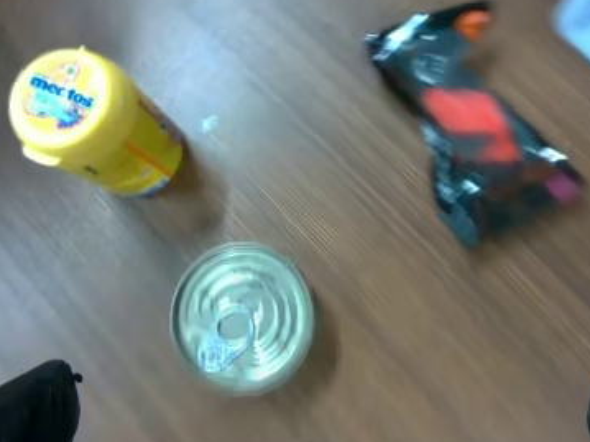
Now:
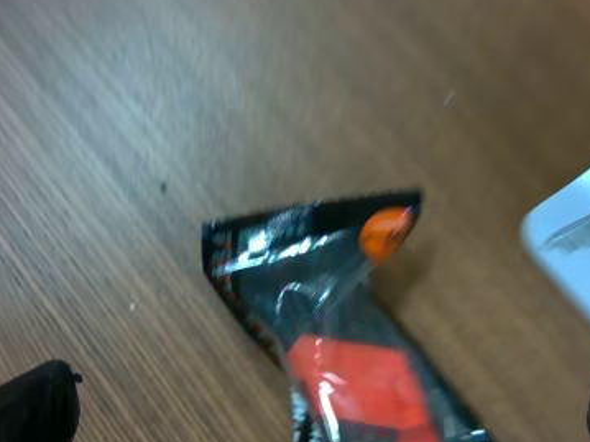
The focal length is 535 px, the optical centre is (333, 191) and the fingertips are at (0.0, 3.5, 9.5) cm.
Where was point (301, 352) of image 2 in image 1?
[430, 96]
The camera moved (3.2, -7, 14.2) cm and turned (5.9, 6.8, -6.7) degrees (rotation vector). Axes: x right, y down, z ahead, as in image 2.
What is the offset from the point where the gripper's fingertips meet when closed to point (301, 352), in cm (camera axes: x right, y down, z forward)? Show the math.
Same point in image 1: (430, 96)
Lens distortion: small
Without the rotation = (430, 96) rotated by (-5.9, -6.8, 6.7) degrees = (372, 161)
Parallax in y = 161 - 352 = -191 px
Pixels from centre = 161 - 191 = -30 px
Depth = (focal length * move down - pixels from centre * move ahead) / parallax = (535 * (-7) - (-30) * 14.2) / (-191) = (-3745 - (-426)) / (-191) = -3319 / (-191) = 17.4 cm
Right of the camera = (x - centre x) * depth / focal length = (301 - 333) * 17.4 / 535 = -1.0 cm
Down from the camera = (y - centre y) * depth / focal length = (352 - 191) * 17.4 / 535 = 5.2 cm
From the fingertips = (right, down, depth) - fingertips = (-1.0, 5.2, 17.4) - (0.0, 3.5, 9.5) = (-1.0, 1.7, 7.9) cm
Between the fingers? no
